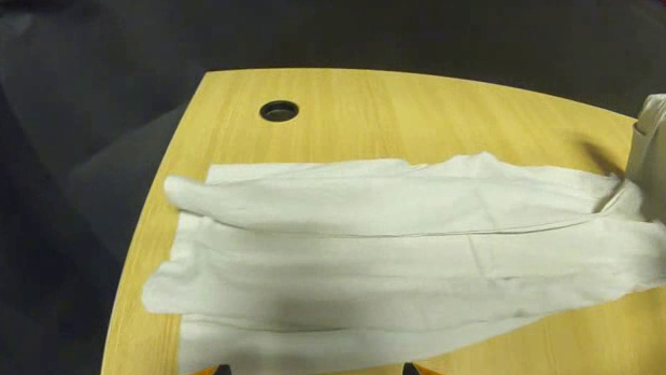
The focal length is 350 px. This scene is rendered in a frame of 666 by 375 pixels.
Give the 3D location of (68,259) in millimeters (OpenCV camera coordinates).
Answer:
(-462, 126, 459)

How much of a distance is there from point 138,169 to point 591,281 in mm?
720

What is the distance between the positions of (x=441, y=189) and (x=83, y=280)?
63.2cm

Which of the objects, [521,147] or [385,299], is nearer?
[385,299]

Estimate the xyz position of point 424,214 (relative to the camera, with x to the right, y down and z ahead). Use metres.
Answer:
(0.098, 0.032, 0.359)

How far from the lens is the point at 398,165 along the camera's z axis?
1.342ft

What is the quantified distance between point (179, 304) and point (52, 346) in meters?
0.428

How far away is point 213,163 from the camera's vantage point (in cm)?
42.3

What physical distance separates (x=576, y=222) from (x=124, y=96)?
27.02 inches

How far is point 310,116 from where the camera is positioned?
49.9 centimetres

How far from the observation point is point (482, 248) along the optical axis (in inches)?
13.19

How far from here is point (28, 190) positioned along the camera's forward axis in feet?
1.184

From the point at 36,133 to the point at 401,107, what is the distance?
561 mm

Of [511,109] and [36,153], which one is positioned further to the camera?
[511,109]

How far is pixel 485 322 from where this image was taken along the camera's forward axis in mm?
280

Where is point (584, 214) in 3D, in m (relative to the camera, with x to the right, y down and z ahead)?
(0.333, 0.028, 0.365)

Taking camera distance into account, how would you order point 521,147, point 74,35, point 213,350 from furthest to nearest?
point 521,147
point 74,35
point 213,350

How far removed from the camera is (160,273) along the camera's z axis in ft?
0.978

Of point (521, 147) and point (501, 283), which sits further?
point (521, 147)

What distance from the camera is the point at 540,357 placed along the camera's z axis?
25.3 cm

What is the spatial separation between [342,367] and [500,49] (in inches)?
24.68

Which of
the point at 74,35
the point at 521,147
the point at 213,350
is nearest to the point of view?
the point at 213,350

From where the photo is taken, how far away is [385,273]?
0.312 m
